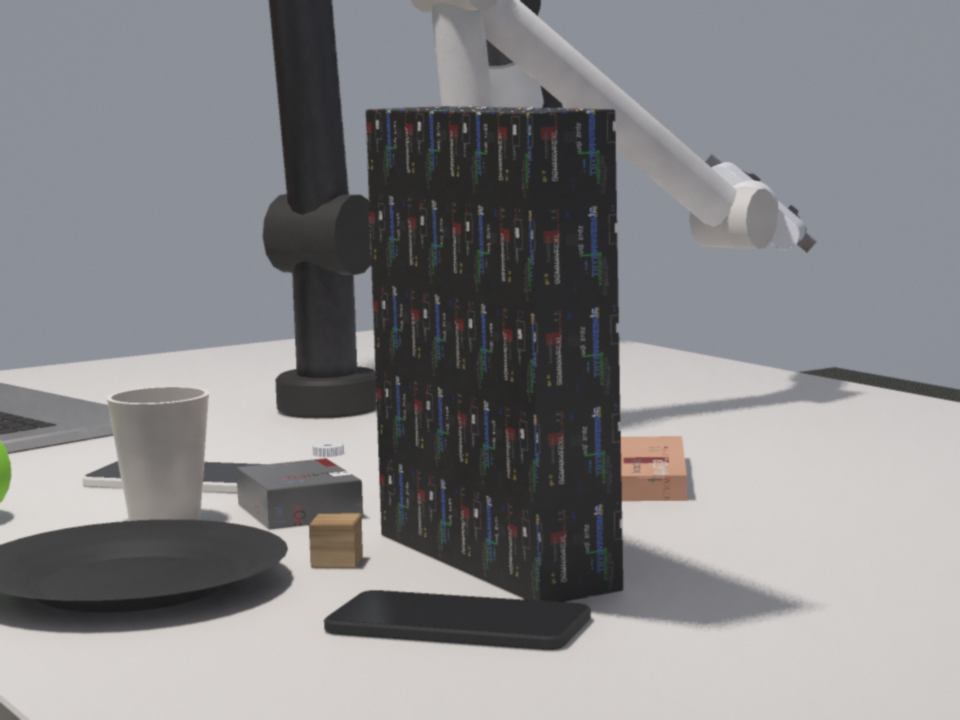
If you stretched a string from the block at (336, 541) straight to the cup at (161, 450), how long would it be?
I'd say 0.17 m.
If you stretched a string from the phone at (459, 619) straight to point (63, 403), how long would it be?
I'd say 0.83 m.
If you stretched a string from point (593, 545) straight to the box at (297, 492), how long would it be?
I'd say 0.28 m.
If you stretched a string from point (242, 646) straight to point (464, 502), how long would it be?
I'd say 0.20 m.
If you stretched a string from point (148, 582) straight to point (607, 482), how long would it be?
I'd say 0.30 m.
